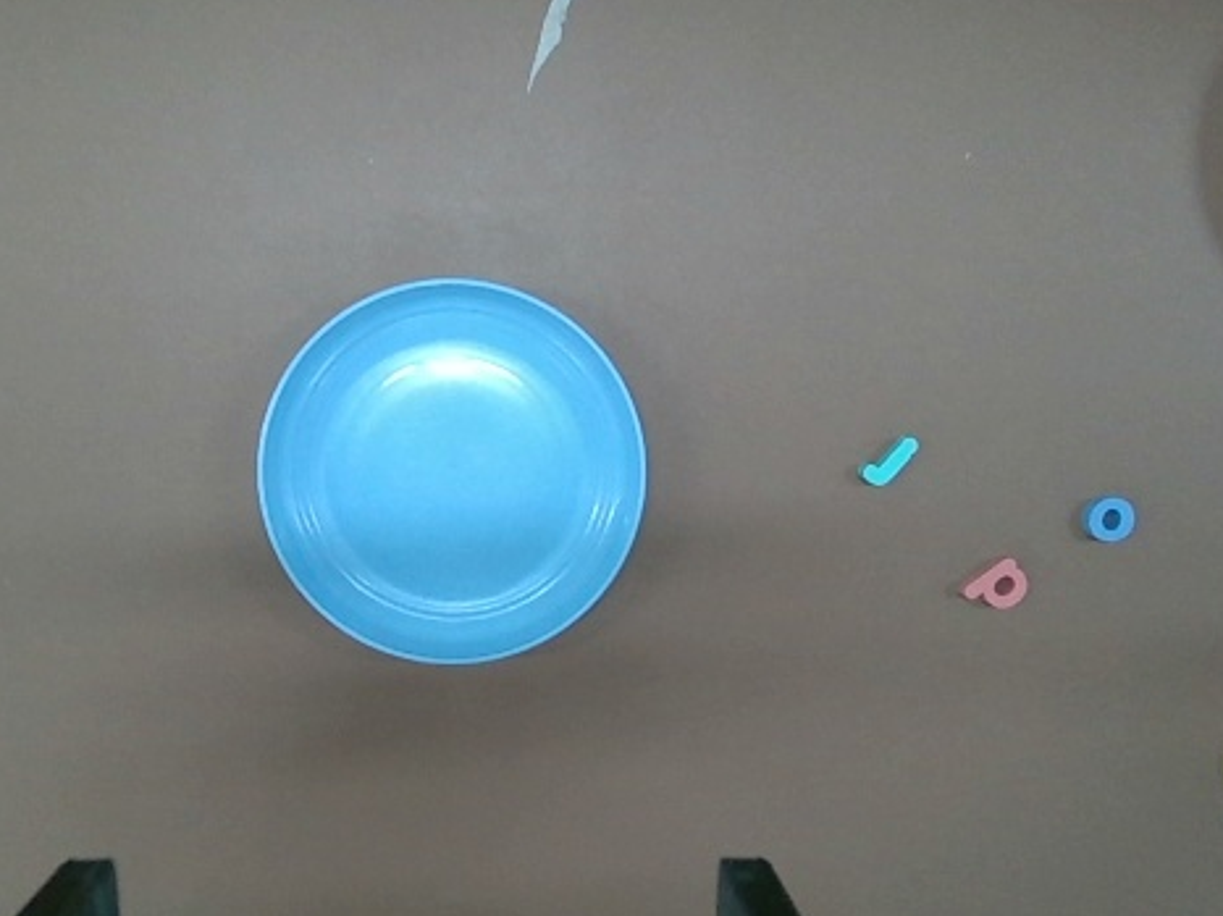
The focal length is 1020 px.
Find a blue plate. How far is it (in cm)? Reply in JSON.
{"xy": [452, 465], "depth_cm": 53.7}
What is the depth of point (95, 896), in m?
0.14
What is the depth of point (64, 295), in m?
0.53
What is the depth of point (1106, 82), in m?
0.52
